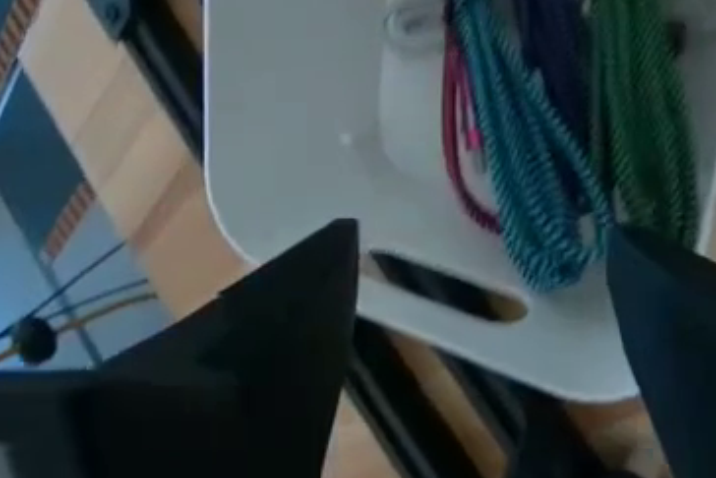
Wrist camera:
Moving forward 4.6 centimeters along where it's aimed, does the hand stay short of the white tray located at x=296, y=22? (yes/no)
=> Yes.
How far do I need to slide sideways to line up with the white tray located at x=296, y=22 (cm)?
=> Left by 5.4 centimeters.
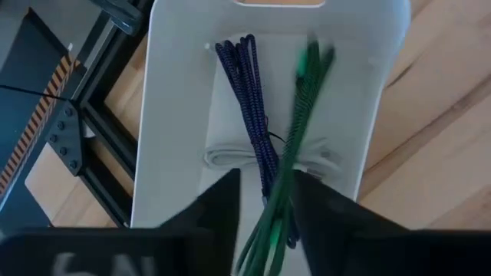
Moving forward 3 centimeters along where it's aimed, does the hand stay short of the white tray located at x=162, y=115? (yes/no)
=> Yes.
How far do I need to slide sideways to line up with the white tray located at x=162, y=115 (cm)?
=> Left by 7.0 centimeters.
